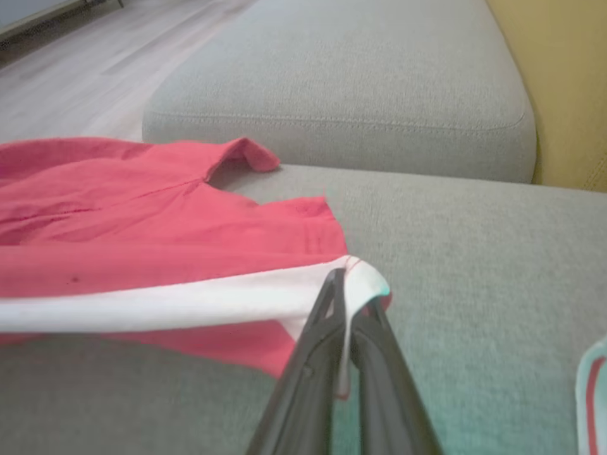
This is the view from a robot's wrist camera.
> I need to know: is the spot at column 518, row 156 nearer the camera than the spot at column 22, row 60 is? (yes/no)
yes
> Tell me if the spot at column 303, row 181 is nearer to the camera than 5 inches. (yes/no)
no
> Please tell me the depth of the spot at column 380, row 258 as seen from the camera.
Around 7.1 inches.
